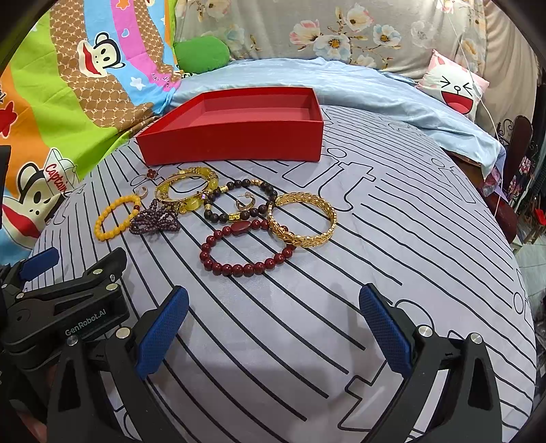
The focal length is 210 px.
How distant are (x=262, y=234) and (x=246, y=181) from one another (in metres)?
0.067

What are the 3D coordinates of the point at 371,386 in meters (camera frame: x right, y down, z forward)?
(0.056, 0.090, 0.087)

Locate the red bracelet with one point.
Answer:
[243, 249]

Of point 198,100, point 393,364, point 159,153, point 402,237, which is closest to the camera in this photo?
point 393,364

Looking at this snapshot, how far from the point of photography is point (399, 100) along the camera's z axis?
1.420 ft

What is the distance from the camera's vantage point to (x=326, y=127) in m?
0.314

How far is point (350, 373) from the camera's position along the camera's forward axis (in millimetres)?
95

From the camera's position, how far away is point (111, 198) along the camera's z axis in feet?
0.704

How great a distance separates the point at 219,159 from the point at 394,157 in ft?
0.770

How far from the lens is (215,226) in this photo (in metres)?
0.176

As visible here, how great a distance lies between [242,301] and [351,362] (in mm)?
79

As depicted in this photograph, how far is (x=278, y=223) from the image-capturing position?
0.165 metres

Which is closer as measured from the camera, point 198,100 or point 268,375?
point 268,375

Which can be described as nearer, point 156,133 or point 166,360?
point 166,360

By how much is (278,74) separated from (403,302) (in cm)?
73.8

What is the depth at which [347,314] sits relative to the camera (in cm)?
12.1

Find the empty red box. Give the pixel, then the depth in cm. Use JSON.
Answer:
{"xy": [235, 136], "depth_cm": 21.6}

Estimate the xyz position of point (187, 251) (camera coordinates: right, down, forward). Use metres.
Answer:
(-0.069, 0.018, 0.159)

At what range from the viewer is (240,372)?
9.9 cm
